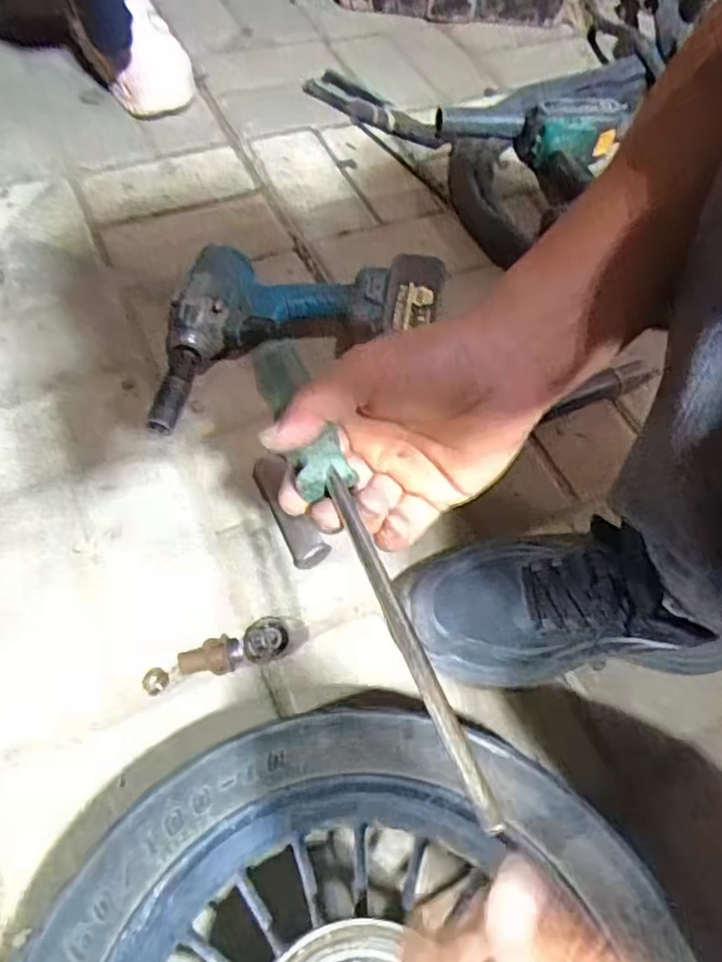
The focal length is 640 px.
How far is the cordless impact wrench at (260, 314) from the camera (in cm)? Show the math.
Edge pixels: (154, 395), (446, 271)
True size parallel to the image plane ≈ 29.2 cm
Size in pixels = √((446 - 154)² + (395 - 271)²) = 317 px
Depth = focal length · true size / size in pixels = 640 · 29.2 / 317 = 59.0 cm
